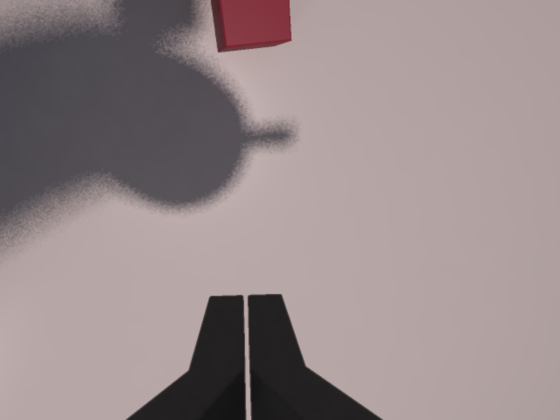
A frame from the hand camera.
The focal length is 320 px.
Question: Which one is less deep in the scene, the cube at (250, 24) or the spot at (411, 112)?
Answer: The cube at (250, 24)

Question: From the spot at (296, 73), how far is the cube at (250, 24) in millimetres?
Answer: Around 52 mm

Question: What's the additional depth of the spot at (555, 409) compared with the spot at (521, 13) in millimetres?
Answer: Around 222 mm

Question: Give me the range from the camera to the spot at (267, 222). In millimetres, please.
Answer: Around 226 mm

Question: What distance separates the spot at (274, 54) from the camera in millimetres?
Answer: Around 187 mm

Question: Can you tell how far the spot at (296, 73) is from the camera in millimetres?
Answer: Around 195 mm

